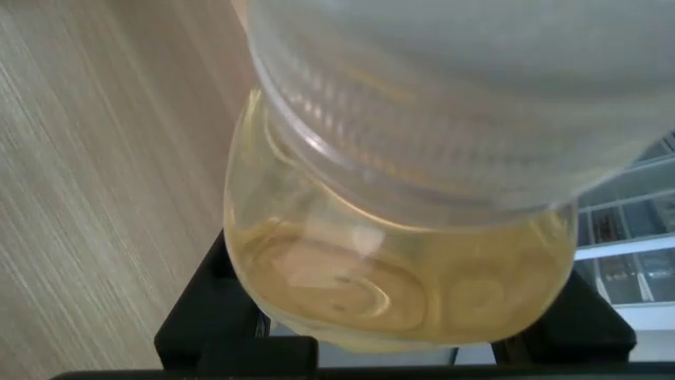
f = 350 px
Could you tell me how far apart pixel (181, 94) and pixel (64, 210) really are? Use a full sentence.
Measured point to point, pixel (181, 94) and pixel (64, 210) are 213 mm apart.
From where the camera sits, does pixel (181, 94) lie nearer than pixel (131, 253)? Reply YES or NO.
NO
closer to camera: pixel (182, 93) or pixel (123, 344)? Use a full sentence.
The nearer to the camera, of pixel (182, 93) and pixel (123, 344), is pixel (123, 344).
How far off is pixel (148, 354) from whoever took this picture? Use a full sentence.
Along the camera's viewing axis, pixel (148, 354) is 356 mm out.
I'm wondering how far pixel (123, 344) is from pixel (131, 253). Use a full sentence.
Pixel (131, 253) and pixel (123, 344) are 91 mm apart.
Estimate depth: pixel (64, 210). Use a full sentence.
Relative to the camera, pixel (64, 210) sits at a depth of 338 mm.
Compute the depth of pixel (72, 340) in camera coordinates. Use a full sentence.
Looking through the camera, pixel (72, 340) is about 316 mm away.
